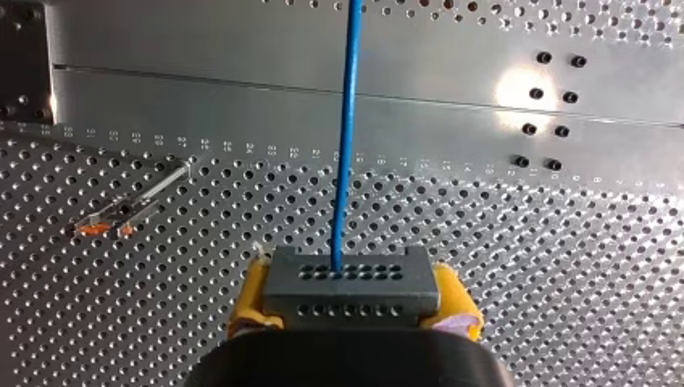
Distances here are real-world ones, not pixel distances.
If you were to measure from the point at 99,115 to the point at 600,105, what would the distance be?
0.439m

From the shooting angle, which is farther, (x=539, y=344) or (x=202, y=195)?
(x=539, y=344)

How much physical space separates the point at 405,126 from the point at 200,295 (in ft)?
0.844

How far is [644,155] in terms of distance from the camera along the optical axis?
0.442 metres

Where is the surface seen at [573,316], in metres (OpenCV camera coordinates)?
(0.231, 0.111, 0.492)

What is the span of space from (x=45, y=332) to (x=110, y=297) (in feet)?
0.266

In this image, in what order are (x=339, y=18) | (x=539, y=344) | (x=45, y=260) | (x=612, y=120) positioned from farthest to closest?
(x=539, y=344)
(x=45, y=260)
(x=612, y=120)
(x=339, y=18)

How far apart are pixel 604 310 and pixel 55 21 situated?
0.569 meters

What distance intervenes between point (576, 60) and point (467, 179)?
0.134 metres

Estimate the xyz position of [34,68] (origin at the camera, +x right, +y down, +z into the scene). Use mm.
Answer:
(-260, -117, 409)

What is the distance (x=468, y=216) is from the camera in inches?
18.05

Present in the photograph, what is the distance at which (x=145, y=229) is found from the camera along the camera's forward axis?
18.06 inches

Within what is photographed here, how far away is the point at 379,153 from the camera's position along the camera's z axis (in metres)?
0.439

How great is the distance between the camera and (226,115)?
0.428 meters

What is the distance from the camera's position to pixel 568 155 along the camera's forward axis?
442 millimetres

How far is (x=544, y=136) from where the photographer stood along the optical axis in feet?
1.430

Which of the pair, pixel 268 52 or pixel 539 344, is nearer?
pixel 268 52

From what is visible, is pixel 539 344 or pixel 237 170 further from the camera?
pixel 539 344

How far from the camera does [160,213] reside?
455 mm

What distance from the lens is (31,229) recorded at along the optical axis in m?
0.457

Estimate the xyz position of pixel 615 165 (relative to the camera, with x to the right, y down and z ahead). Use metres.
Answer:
(0.247, -0.038, 0.445)

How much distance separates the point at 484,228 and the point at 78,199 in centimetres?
38.0

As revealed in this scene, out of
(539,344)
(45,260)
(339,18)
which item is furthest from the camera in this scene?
(539,344)
